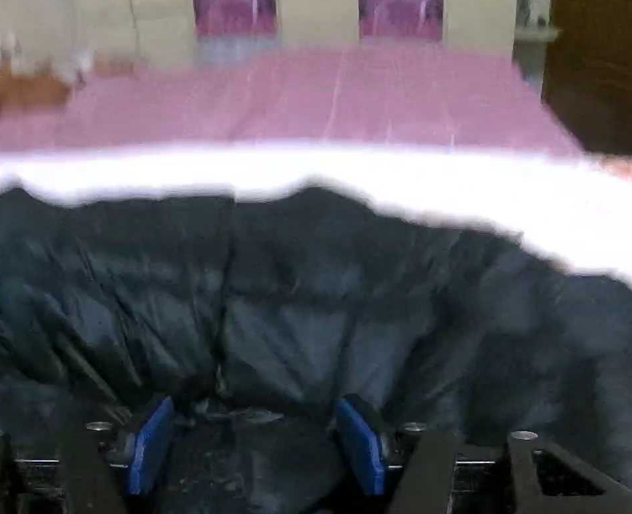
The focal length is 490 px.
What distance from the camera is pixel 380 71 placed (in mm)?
1537

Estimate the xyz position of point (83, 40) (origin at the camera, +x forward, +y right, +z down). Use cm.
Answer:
(210.7, -112.4, -110.8)

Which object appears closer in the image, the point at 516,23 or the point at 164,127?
the point at 164,127

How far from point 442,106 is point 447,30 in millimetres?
1058

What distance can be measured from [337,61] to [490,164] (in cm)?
136.5

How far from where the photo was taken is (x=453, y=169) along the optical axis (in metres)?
0.424

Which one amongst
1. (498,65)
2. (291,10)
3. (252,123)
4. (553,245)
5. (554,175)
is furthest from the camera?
(291,10)

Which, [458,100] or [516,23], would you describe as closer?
[458,100]

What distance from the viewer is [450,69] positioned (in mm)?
1570

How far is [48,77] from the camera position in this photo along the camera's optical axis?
1.527 metres

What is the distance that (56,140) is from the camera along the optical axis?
4.322 feet

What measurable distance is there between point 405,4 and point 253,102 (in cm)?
115.2

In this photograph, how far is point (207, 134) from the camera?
118.6 cm

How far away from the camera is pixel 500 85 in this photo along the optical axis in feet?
4.769

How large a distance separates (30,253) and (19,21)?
198.6cm

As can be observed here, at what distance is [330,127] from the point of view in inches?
45.96

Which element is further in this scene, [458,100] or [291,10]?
[291,10]

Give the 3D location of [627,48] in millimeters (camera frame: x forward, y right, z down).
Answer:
(2387, 1922, -1283)

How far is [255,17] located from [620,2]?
2125 mm

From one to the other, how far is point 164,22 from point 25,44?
0.702 m

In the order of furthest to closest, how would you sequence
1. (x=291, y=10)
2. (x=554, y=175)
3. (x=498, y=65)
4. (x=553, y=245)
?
(x=291, y=10)
(x=498, y=65)
(x=554, y=175)
(x=553, y=245)

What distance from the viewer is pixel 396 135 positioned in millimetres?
1125

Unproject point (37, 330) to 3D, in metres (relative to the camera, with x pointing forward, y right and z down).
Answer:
(0.167, -0.106, 0.027)
